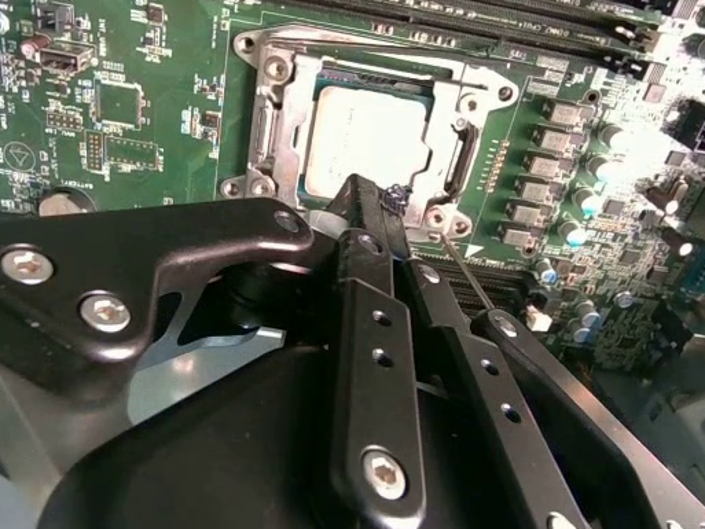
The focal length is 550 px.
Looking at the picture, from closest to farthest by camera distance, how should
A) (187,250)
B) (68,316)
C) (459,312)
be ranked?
(68,316) < (187,250) < (459,312)

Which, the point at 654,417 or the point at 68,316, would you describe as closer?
the point at 68,316

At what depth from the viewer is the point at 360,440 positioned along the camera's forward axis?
0.222 feet

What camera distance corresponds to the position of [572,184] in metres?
0.217

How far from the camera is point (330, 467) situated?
64 mm

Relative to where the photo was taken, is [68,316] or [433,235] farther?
[433,235]

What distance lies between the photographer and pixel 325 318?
0.100 meters

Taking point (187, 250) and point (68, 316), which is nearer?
point (68, 316)

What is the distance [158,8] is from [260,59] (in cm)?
3.9

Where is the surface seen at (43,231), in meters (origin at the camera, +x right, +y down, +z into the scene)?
(-0.046, -0.005, 0.077)

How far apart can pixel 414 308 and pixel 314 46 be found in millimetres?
113

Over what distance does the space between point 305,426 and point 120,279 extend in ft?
0.111

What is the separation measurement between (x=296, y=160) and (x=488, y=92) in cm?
7.3

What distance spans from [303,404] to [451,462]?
0.075 feet

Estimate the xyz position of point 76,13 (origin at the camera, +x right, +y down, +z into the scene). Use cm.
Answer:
(-9.6, -8.7, 17.9)

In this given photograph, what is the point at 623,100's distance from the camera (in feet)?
0.655

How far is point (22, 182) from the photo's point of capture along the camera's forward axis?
211 millimetres

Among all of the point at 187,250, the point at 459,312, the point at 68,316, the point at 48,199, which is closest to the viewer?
the point at 68,316

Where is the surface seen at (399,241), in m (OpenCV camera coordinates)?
(0.012, -0.006, 0.138)

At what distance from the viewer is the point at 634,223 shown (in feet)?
0.745

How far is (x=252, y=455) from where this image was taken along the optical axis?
0.068 meters

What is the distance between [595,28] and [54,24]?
184mm

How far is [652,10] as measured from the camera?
0.175 metres
